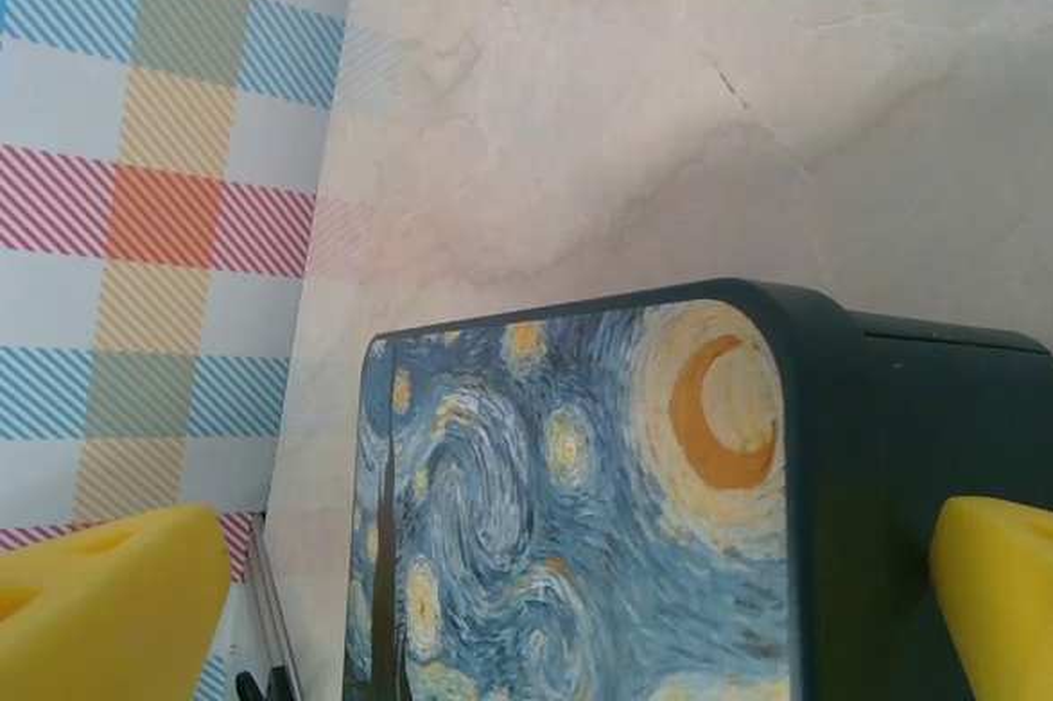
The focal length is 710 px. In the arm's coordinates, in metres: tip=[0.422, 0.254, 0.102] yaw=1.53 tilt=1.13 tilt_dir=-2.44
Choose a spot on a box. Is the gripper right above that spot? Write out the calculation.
Box: at (592, 506)
Spot straight below the gripper: (660, 532)
Gap right in the picture ≈ -0.017 m
Gap up in the picture ≈ 0.003 m
Picture right, in the arm's axes = (cos(yaw), sin(yaw)) = (cos(1.53), sin(1.53)) = (0.041, 0.999)
Picture up, in the arm's axes = (-sin(yaw), cos(yaw)) = (-0.999, 0.041)
Move = gap right × picture right + gap up × picture up = -0.017 × (0.041, 0.999) + 0.003 × (-0.999, 0.041) = (-0.004, -0.017) m
Target = tip + move = (0.422, 0.254) + (-0.004, -0.017) = (0.418, 0.237) m
Length of the move = √((-0.004)² + (-0.017)²) = 0.017 m
Lined up (within 0.02 m)? 0.017 < 0.02, so yes
